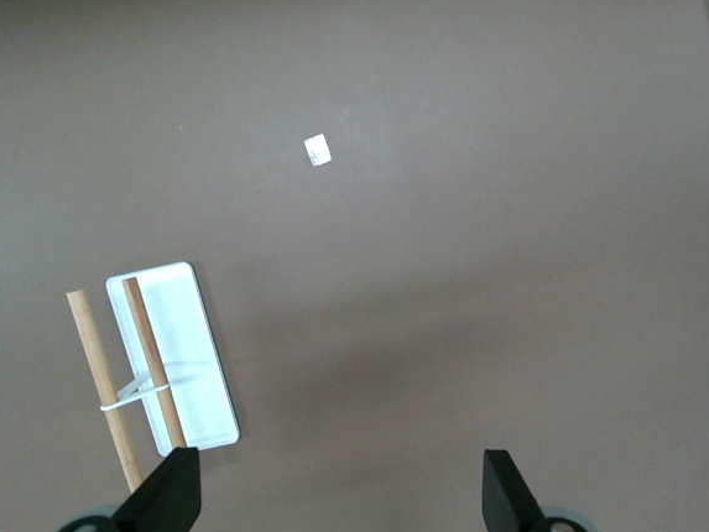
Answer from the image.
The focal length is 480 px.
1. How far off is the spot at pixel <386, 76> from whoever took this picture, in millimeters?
Roughly 555 millimeters.
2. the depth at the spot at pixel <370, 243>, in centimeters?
Its depth is about 58.0 centimeters.
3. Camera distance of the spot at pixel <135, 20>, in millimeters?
554 millimeters from the camera.
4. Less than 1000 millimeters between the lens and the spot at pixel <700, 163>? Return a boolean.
true
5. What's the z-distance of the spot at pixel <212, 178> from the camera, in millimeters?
Looks like 574 millimeters.
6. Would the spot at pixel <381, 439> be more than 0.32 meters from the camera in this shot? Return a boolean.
true
